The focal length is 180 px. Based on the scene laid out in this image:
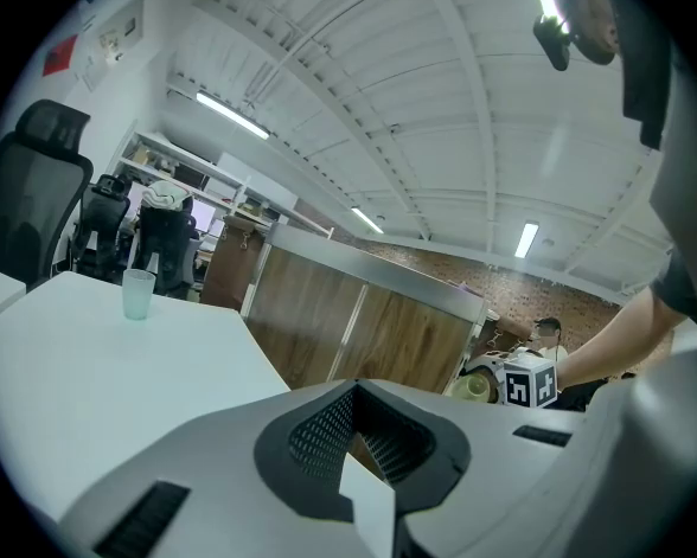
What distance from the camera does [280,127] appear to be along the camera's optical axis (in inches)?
91.00

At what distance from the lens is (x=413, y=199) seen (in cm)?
314.2

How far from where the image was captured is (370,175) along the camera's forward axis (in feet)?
9.672

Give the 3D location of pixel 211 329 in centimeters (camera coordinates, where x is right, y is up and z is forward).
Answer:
(-36.5, -13.2, 40.4)

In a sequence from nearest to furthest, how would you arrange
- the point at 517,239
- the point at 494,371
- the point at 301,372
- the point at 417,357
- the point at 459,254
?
the point at 494,371, the point at 417,357, the point at 301,372, the point at 517,239, the point at 459,254

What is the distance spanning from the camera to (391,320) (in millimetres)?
500

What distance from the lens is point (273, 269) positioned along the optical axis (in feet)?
1.883

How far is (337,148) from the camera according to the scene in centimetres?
251.9

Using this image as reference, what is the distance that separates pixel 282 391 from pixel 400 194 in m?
3.236

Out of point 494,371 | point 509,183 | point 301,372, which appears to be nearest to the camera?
point 494,371

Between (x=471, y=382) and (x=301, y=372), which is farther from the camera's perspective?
(x=301, y=372)

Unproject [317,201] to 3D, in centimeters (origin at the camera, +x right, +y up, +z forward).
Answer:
(-74.7, 181.3, 402.4)

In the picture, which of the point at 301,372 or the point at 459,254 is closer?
the point at 301,372

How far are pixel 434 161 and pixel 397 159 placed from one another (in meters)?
0.532

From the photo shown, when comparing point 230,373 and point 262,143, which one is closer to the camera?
point 230,373

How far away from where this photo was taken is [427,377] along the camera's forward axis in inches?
18.46

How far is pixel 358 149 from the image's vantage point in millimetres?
2390

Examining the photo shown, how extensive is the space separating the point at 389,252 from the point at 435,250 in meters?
1.273

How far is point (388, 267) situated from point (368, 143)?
93.53 inches

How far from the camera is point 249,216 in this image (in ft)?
8.787

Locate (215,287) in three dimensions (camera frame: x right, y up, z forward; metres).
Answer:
(-0.553, -0.030, 0.653)

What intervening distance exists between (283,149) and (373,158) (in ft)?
5.588

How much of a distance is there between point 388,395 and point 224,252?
793mm
